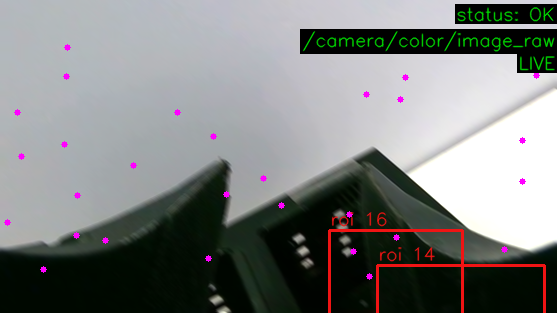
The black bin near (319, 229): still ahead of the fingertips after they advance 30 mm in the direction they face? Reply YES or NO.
NO
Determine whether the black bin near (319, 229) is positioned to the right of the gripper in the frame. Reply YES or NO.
YES
